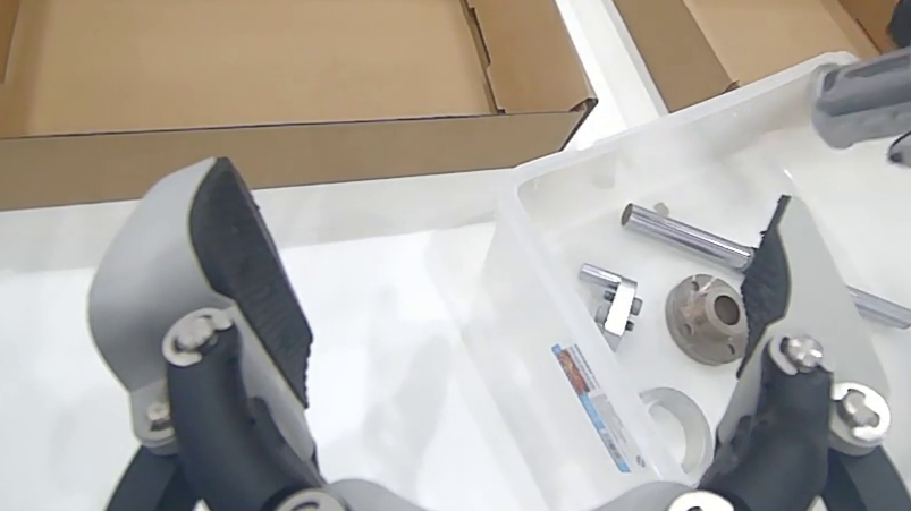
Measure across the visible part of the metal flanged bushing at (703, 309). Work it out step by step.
Physical size ≈ 5.4 cm
Edges: (694, 276), (719, 364)
Size in the image = √((719 − 694)² + (364 − 276)²) = 91 px
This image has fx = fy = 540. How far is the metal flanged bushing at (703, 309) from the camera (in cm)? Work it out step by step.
Distance from the camera = focal length × physical size / size in the image = 540 × 5.4 / 91 = 32.0 cm
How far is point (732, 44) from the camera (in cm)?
50.3
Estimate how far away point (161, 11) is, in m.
0.35
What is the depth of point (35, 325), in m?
0.24
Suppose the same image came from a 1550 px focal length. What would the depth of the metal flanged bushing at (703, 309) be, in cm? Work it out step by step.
Distance from the camera = focal length × physical size / size in the image = 1550 × 5.4 / 91 = 92.0 cm
